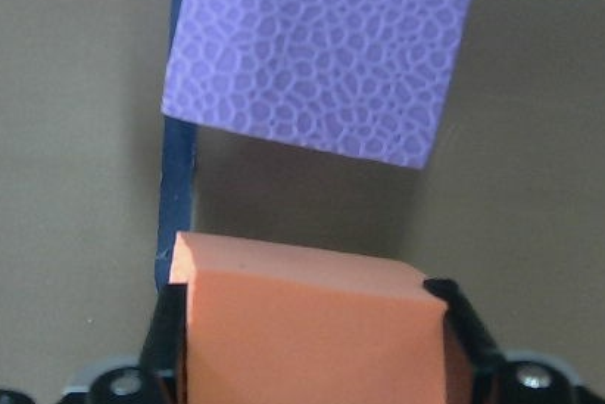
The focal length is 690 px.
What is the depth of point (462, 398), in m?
0.126
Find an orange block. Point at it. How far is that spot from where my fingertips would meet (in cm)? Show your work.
Where the fingertips would meet: at (310, 320), depth ≈ 15.9 cm
Orange block: at (315, 347), depth ≈ 13.2 cm
Forward = object depth − fingertip depth = 13.2 − 15.9 = -2.7 cm
Right of the fingertips ≈ -0.1 cm
Down from the fingertips ≈ -0.1 cm
Total distance = √(forward² + right² + down²) = √((-2.7)² + (-0.1)² + (-0.1)²) = 2.7 cm
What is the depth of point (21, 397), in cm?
10.8
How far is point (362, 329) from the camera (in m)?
0.134
